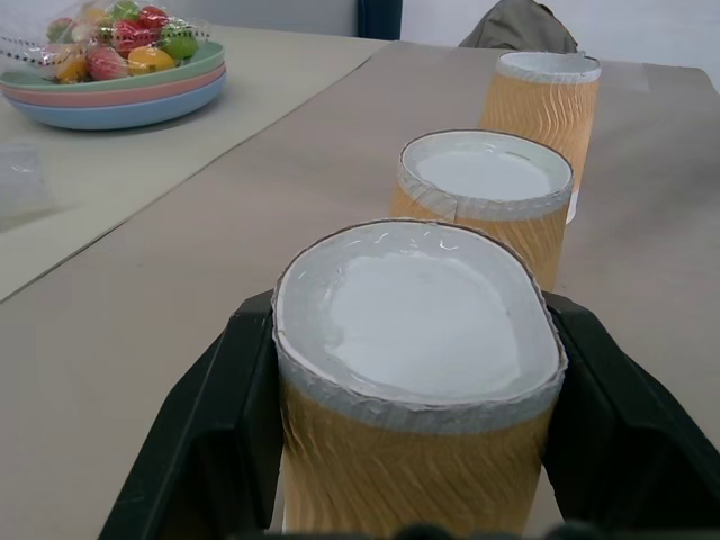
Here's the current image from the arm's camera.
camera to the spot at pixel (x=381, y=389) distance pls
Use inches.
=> 2.5
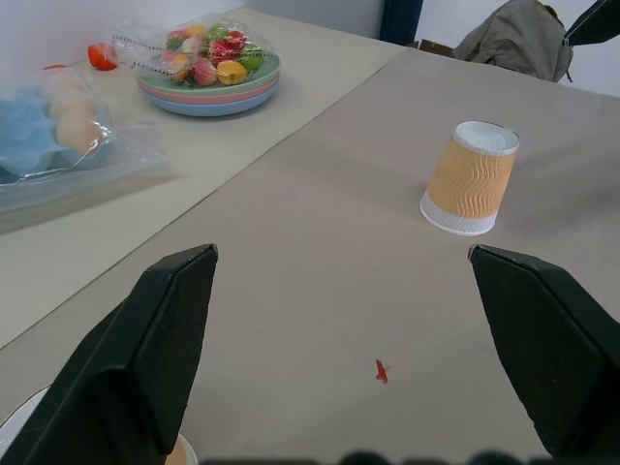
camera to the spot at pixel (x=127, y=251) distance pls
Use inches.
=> 12.8
